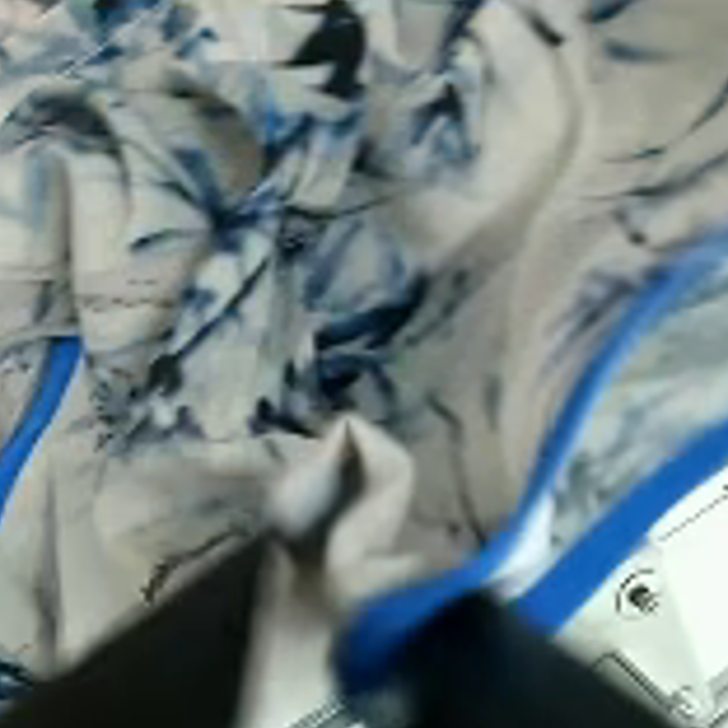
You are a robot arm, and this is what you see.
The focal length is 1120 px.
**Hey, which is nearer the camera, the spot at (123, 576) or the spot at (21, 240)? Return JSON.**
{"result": "spot at (21, 240)"}

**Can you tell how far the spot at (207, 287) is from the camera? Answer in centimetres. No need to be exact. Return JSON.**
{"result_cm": 28}

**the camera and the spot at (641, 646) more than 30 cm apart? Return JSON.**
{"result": true}

